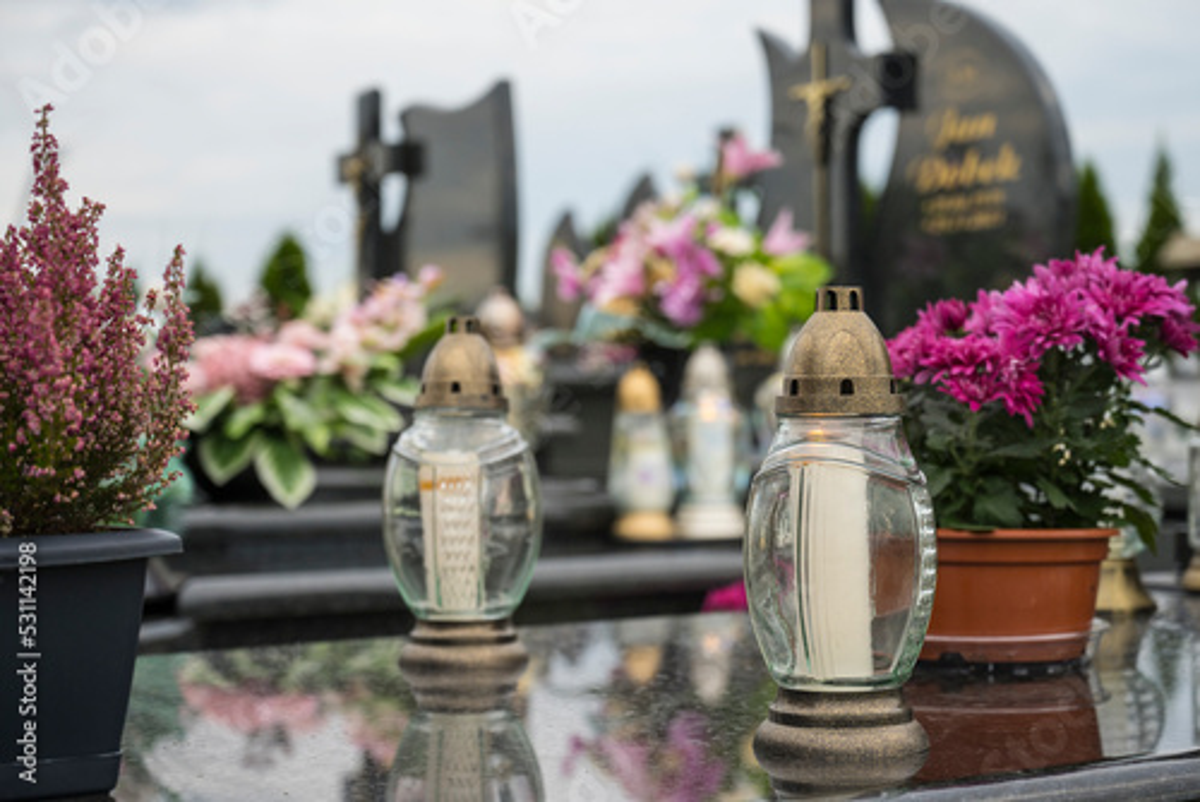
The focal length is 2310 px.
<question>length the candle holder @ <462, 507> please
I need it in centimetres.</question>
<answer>About 25.6 centimetres.</answer>
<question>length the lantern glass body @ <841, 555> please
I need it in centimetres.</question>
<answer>About 16.7 centimetres.</answer>
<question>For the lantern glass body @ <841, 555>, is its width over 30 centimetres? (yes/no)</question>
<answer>No.</answer>
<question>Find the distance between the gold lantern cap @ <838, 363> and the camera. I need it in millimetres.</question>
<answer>About 1408 millimetres.</answer>
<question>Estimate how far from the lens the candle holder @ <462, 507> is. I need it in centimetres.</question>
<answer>About 170.3 centimetres.</answer>
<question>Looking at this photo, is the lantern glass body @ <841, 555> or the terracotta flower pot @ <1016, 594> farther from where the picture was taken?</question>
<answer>The terracotta flower pot.</answer>
